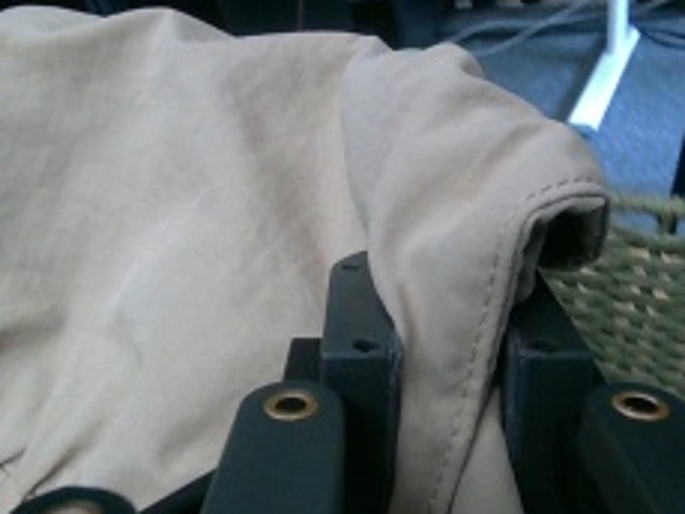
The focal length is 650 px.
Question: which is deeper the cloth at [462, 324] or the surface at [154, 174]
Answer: the surface at [154, 174]

